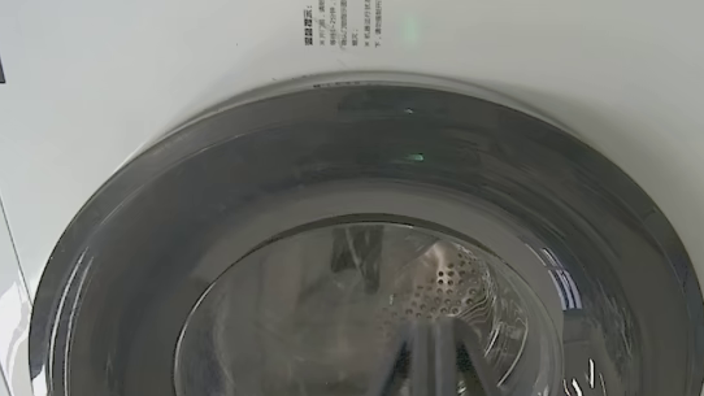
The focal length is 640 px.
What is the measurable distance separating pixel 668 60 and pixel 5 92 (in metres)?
0.381

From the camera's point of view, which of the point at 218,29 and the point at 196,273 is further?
the point at 196,273

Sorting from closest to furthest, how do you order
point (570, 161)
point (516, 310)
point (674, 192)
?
point (570, 161) → point (674, 192) → point (516, 310)

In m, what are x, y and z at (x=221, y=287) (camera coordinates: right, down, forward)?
(-0.088, 0.062, 0.445)

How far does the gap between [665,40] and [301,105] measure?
21.0cm

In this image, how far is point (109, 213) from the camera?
1.207 feet

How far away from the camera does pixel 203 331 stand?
18.32 inches

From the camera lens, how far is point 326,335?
1.655 feet

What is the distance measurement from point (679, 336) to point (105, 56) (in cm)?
38.9

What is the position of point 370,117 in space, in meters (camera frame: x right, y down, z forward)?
(0.010, -0.041, 0.334)

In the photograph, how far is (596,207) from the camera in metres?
0.356

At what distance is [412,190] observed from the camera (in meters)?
0.366

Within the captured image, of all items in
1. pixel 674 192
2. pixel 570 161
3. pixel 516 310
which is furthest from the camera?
pixel 516 310

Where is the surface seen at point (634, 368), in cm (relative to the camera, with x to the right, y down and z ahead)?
(19.1, 11.5, 41.3)

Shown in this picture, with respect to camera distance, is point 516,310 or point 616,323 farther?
point 516,310

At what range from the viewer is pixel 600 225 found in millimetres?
362

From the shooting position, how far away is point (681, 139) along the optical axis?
382mm

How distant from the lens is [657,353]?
15.91 inches

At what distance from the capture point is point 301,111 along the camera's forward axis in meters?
0.337

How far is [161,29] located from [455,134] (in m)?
0.170

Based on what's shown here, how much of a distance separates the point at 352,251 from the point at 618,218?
0.619ft

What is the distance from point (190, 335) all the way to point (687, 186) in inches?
13.84

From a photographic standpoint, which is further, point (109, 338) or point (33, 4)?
point (109, 338)
